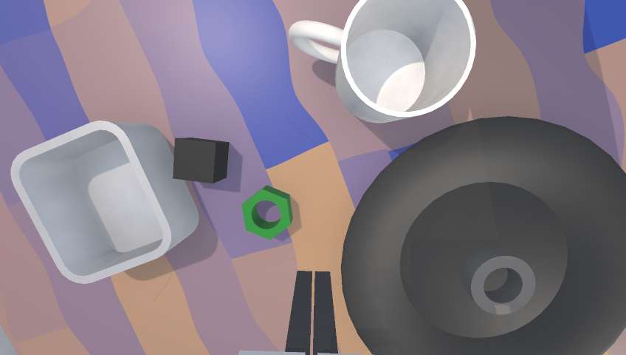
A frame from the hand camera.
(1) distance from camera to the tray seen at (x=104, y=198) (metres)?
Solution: approx. 0.257m
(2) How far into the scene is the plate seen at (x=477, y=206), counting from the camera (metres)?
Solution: approx. 0.246m
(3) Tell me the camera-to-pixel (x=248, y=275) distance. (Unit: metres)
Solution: approx. 0.266m
